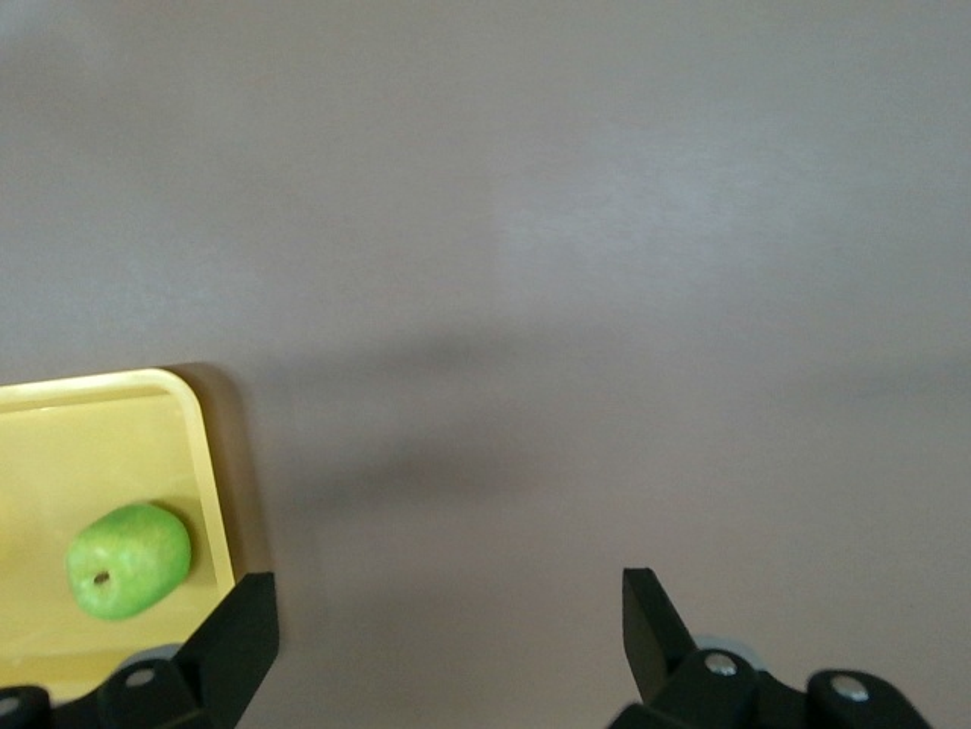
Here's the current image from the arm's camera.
Query: Advance the TCP 5 inches along its approach direction: would it remain short of the apple? Reply YES or NO.
Result: YES
Query: Compared with the jaws, is the apple on the left or the right?
Result: Left
